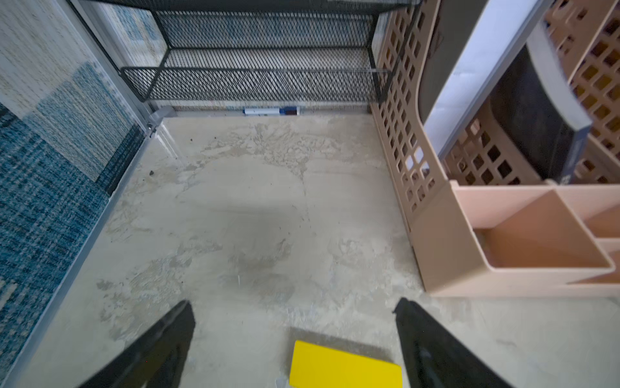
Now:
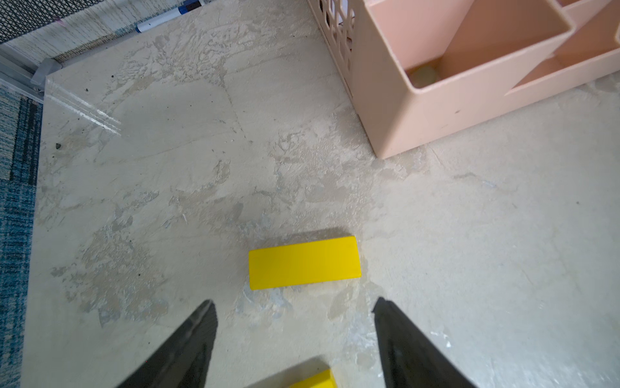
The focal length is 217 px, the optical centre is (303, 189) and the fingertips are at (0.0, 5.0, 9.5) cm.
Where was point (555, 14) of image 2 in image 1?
[597, 250]
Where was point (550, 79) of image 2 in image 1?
[588, 288]
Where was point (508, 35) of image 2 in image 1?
[555, 244]
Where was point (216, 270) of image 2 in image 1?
[254, 346]
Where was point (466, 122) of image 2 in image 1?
[512, 294]
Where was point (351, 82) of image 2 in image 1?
[412, 221]
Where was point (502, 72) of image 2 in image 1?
[557, 276]
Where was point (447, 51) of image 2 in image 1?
[497, 226]
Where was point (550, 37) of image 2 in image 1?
[594, 266]
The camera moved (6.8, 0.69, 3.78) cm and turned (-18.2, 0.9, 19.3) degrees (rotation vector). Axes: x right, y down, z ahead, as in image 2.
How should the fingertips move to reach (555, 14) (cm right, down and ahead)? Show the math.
Same point in image 1: (597, 250)
Lens distortion: small, but non-square pixels can throw off triangulation
Estimated depth ≈ 11.0 cm
Right of the camera ≈ 12.8 cm
Down from the camera ≈ -8.3 cm
Offset = (right, down, depth) − fingertips = (12.8, -8.3, 11.0) − (0.0, 5.0, 9.5) = (12.8, -13.3, 1.5) cm
Between the fingers? no
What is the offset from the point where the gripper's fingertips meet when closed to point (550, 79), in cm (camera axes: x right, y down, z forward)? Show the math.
Same point in image 1: (588, 288)
Lens distortion: small, but non-square pixels can throw off triangulation
Estimated depth ≈ 15.1 cm
Right of the camera ≈ 17.2 cm
Down from the camera ≈ -7.2 cm
Offset = (right, down, depth) − fingertips = (17.2, -7.2, 15.1) − (0.0, 5.0, 9.5) = (17.2, -12.2, 5.6) cm
Between the fingers? no
